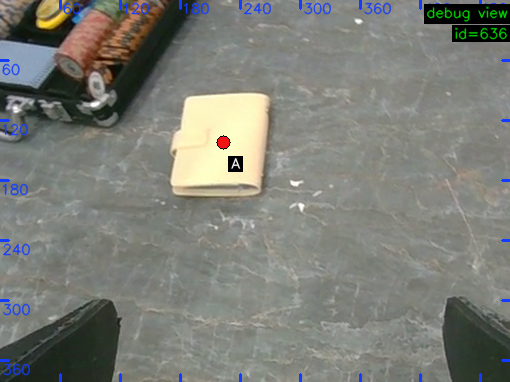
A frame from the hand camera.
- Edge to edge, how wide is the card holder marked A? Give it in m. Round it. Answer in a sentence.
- To fit around the card holder marked A, the fingers should spread 0.08 m.
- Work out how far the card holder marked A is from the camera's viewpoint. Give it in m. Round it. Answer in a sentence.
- From the lens, the card holder marked A is about 0.49 m away.
